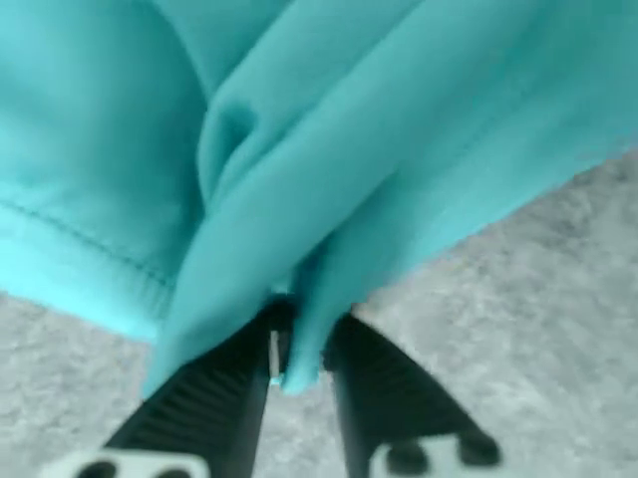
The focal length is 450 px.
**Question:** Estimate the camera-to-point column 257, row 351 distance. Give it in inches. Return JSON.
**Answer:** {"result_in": 4.3}

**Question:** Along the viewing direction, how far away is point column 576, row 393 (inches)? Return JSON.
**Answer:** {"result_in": 5.8}

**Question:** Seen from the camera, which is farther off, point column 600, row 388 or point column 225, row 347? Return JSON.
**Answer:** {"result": "point column 600, row 388"}

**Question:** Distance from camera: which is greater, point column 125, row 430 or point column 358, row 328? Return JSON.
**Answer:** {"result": "point column 358, row 328"}

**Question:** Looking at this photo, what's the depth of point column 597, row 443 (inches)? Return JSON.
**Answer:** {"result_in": 6.2}

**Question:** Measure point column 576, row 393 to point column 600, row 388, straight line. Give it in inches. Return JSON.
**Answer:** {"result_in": 0.3}

